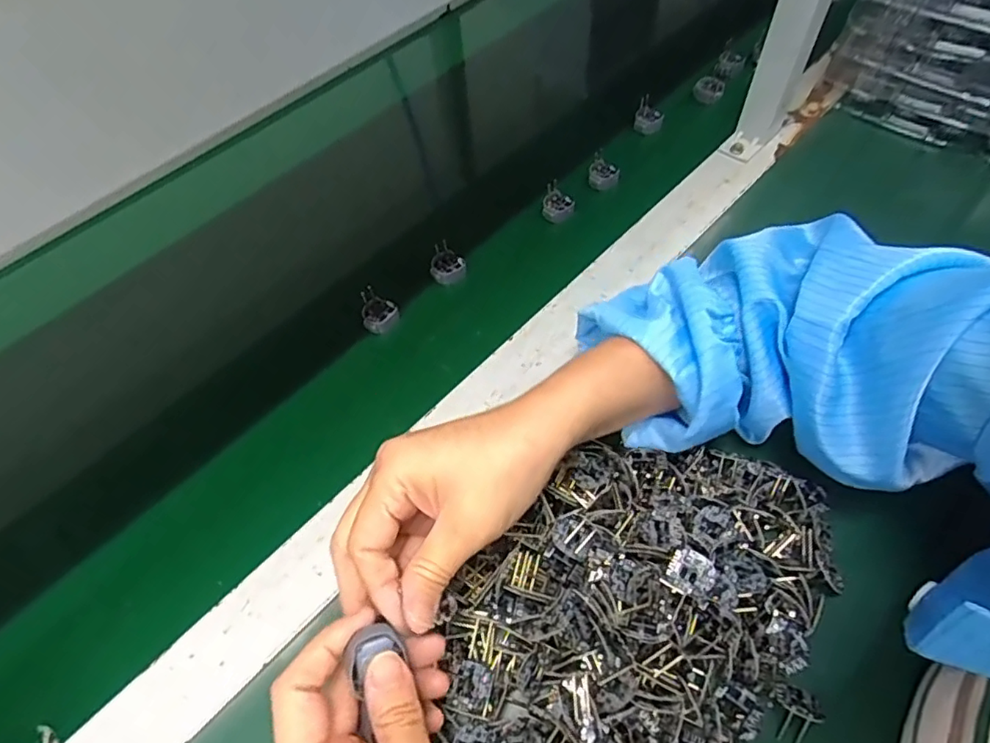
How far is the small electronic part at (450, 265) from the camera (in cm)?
49.6
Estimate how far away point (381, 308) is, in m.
0.455
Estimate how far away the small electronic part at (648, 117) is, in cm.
57.8
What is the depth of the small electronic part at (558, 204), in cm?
52.2
